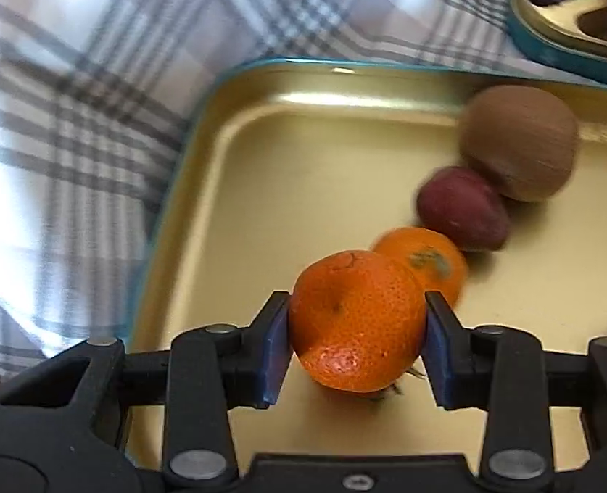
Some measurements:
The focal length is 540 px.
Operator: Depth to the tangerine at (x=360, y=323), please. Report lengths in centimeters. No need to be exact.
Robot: 13 centimeters.
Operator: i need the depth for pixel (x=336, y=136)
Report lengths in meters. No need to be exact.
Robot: 0.27 meters from the camera.
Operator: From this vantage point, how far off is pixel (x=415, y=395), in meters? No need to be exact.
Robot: About 0.21 meters.
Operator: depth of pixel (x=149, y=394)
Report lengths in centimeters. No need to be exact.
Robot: Approximately 10 centimeters.
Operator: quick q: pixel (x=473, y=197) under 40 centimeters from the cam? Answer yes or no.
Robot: yes
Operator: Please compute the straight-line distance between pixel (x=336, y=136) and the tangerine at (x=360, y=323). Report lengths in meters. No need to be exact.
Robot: I'd say 0.16 meters.
